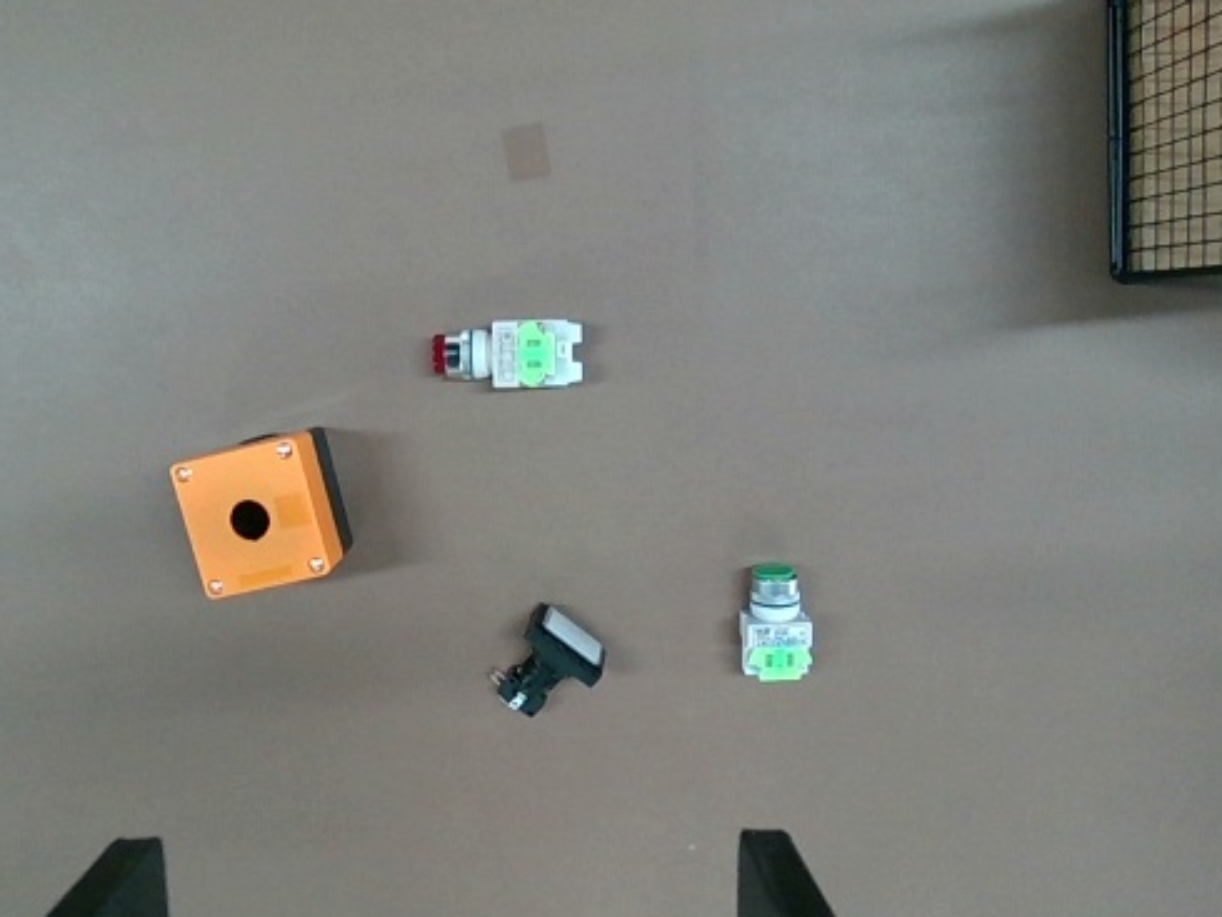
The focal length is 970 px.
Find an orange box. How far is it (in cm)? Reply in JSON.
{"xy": [258, 500], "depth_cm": 51.4}
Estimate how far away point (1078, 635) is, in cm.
57.5
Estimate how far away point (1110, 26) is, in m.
0.52
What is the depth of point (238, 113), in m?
0.54
